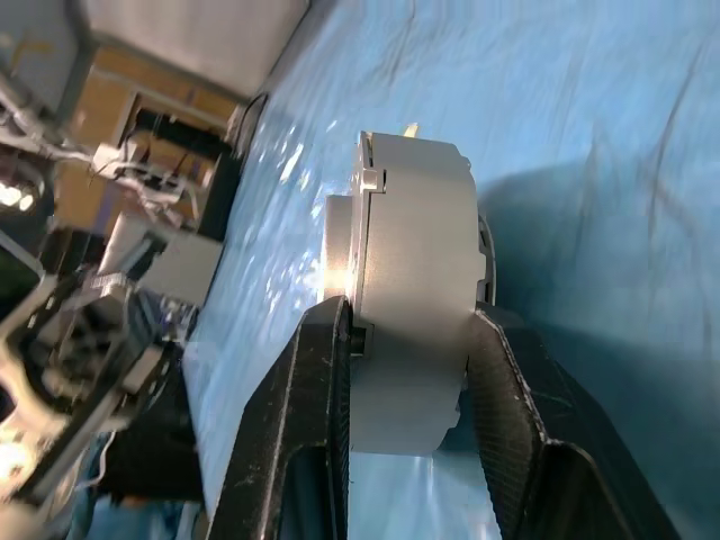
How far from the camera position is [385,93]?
26.9cm

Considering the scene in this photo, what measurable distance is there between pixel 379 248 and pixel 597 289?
5.4 centimetres

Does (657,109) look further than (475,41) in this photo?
No

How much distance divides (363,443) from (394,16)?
290 mm

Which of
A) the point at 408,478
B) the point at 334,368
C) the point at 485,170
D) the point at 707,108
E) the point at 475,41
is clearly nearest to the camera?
the point at 334,368

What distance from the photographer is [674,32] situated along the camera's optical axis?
0.107m

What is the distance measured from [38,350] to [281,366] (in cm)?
16.8

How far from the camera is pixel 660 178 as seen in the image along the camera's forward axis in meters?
0.099

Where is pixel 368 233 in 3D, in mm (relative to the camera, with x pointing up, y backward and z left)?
(8, -93, -3)

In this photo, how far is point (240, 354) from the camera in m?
0.384

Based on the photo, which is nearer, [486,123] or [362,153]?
[362,153]

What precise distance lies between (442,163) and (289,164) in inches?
14.44

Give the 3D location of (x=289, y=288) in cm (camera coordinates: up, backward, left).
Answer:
(-1.2, -31.2, 4.4)

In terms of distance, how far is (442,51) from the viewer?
21.8 cm

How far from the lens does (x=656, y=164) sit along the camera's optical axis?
0.101 metres

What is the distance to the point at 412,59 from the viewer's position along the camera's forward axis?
24.8 centimetres

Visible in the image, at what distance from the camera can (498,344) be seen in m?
0.076

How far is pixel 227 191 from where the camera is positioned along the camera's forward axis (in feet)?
2.488

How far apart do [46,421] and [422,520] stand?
0.165 meters

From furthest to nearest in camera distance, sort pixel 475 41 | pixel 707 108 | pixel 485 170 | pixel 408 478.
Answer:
pixel 475 41 > pixel 485 170 > pixel 408 478 > pixel 707 108

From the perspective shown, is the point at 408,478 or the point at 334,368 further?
the point at 408,478

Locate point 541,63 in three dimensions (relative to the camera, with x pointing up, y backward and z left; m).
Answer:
(0.070, -0.148, -0.063)

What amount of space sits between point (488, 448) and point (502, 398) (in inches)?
0.46
